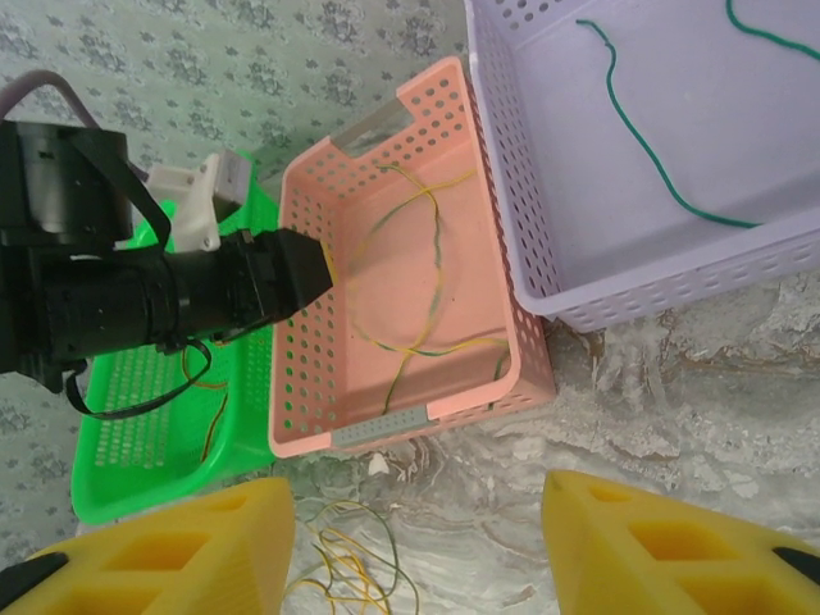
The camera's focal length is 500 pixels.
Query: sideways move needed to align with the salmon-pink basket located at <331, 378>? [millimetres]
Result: The arm's lateral step to align the jaws with the salmon-pink basket located at <331, 378> is 71 millimetres to the left.
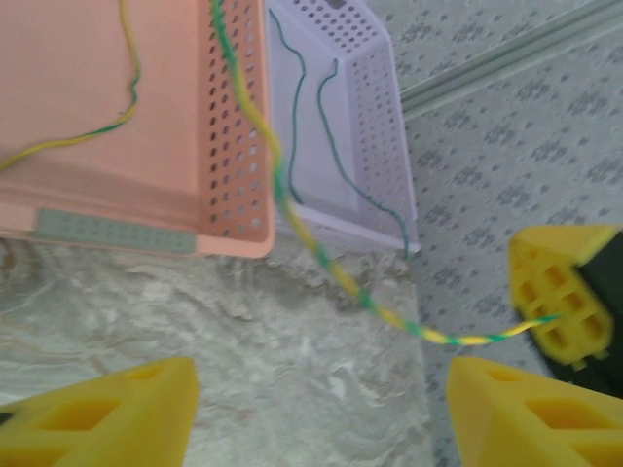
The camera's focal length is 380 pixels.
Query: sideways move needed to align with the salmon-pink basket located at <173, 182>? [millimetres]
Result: The arm's lateral step to align the jaws with the salmon-pink basket located at <173, 182> is 120 millimetres to the left.
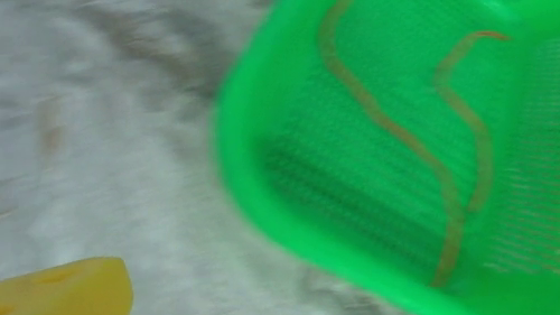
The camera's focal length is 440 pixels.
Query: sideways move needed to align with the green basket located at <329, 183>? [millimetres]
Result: The arm's lateral step to align the jaws with the green basket located at <329, 183> is 12 millimetres to the left.
